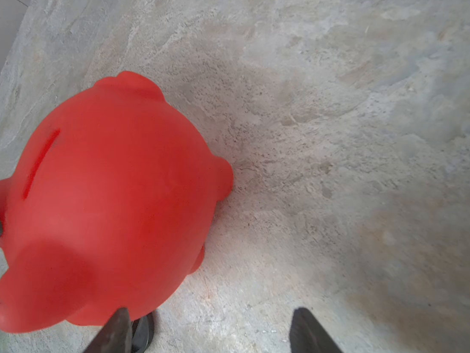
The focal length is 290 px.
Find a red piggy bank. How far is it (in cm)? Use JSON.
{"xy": [105, 202], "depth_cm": 11.0}
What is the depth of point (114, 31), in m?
0.30
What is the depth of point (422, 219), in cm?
13.6
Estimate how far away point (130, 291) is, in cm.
11.9
